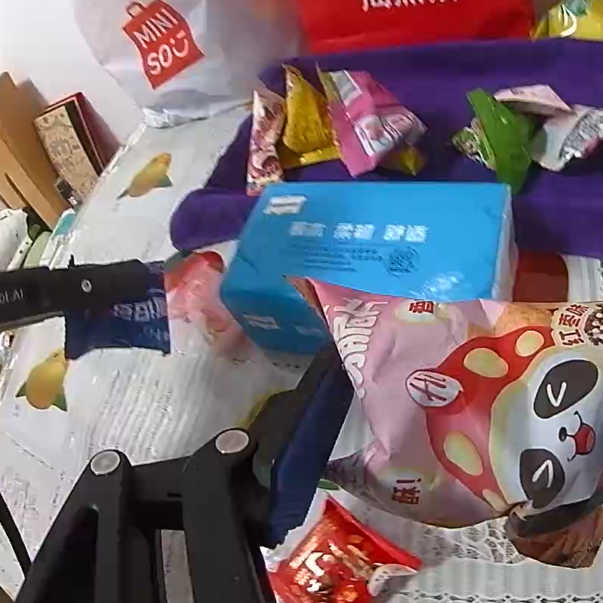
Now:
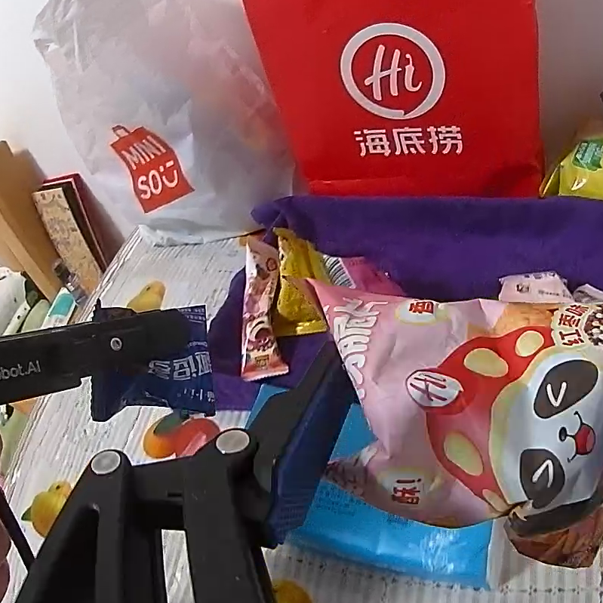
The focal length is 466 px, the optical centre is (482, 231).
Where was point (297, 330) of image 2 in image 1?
[302, 161]
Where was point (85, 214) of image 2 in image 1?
[87, 129]
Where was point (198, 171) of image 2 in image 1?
[208, 36]
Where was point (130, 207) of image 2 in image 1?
[139, 88]
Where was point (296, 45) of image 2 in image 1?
out of view
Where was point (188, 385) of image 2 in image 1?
moved
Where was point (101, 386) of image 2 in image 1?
moved
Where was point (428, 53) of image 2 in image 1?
out of view
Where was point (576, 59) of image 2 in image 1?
out of view
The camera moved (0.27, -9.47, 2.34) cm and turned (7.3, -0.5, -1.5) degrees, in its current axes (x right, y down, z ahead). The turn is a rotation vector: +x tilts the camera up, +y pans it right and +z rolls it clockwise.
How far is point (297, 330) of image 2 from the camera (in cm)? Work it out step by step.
Match in image 1: (302, 161)
Lens distortion: too large to triangulate
Depth by eye ≈ 34.8 cm
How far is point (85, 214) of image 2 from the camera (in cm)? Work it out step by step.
Match in image 1: (87, 129)
Lens distortion: too large to triangulate
Depth by eye ≈ 62.5 cm
